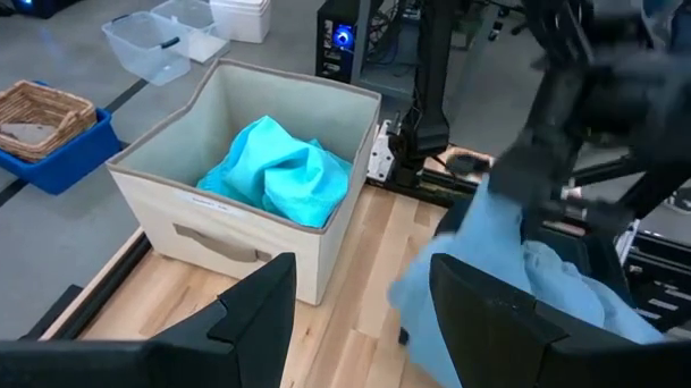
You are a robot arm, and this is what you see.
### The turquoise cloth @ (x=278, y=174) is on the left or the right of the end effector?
Left.

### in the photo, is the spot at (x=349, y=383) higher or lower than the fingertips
Lower.

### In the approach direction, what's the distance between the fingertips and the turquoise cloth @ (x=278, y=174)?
13.2 inches.

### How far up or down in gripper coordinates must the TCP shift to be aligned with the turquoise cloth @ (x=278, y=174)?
Down: 2.3 inches.

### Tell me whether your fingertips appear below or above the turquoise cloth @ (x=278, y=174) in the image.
Below.

